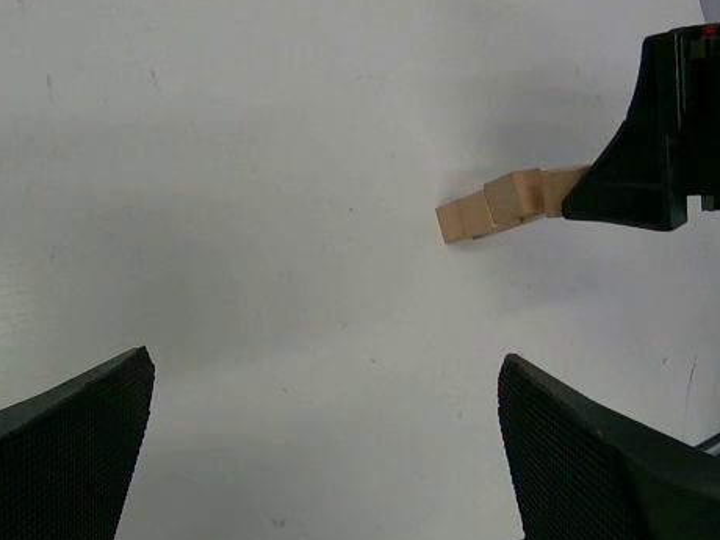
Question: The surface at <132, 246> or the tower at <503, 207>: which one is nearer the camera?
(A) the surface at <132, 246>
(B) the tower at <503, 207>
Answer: (A)

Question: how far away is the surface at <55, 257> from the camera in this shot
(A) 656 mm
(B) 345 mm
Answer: (B)

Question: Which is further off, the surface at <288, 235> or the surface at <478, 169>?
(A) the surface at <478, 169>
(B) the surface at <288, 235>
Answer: (A)

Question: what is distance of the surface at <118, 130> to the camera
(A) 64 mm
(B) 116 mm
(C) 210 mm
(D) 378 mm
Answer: (D)

